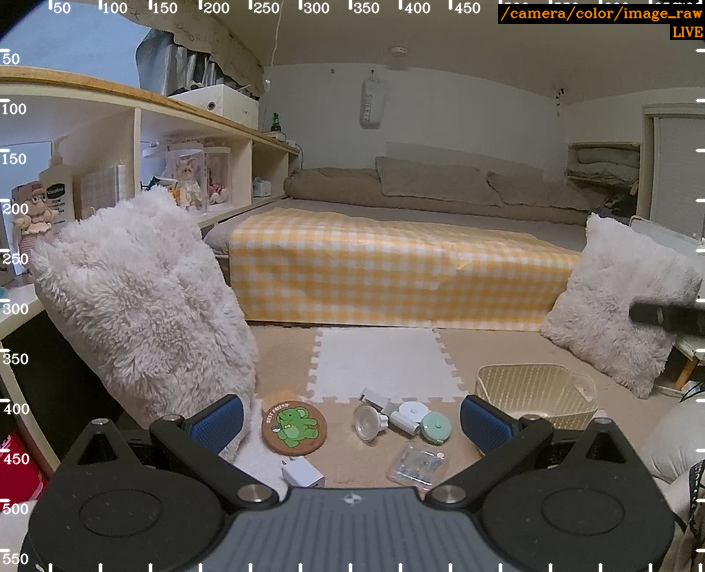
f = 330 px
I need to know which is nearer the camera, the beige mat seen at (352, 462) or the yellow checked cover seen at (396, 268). beige mat
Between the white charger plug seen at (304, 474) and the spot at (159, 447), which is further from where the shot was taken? white charger plug seen at (304, 474)
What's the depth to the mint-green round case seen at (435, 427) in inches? 18.3
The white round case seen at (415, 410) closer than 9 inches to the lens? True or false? False
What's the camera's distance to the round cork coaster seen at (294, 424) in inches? 18.4
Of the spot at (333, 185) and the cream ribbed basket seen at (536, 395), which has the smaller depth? cream ribbed basket seen at (536, 395)
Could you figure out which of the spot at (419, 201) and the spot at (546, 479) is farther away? spot at (419, 201)
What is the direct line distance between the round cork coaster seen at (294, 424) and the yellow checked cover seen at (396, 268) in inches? 16.7
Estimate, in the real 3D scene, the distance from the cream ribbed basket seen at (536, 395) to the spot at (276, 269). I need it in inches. 24.0
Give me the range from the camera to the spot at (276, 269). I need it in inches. 29.5
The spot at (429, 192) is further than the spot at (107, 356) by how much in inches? 57.5
